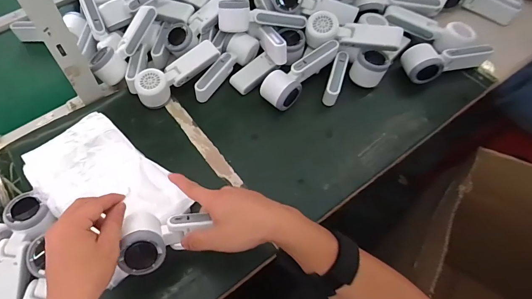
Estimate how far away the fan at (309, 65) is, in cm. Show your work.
Edge pixels: (335, 39), (273, 106)
Real size ≈ 16.7 cm
Size in the image = √((335 - 273)² + (106 - 39)²) = 91 px
Focal length ≈ 330 px
Depth = focal length × real size / size in the image = 330 × 16.7 / 91 = 60.6 cm
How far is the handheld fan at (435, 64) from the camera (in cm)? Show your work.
Edge pixels: (405, 73), (490, 46)
Real size ≈ 17.0 cm
Size in the image = √((490 - 405)² + (73 - 46)²) = 89 px
Depth = focal length × real size / size in the image = 330 × 17.0 / 89 = 63.0 cm
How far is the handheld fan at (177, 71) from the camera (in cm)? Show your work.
Edge pixels: (137, 94), (220, 53)
Real size ≈ 17.3 cm
Size in the image = √((220 - 137)² + (94 - 53)²) = 93 px
Depth = focal length × real size / size in the image = 330 × 17.3 / 93 = 61.4 cm
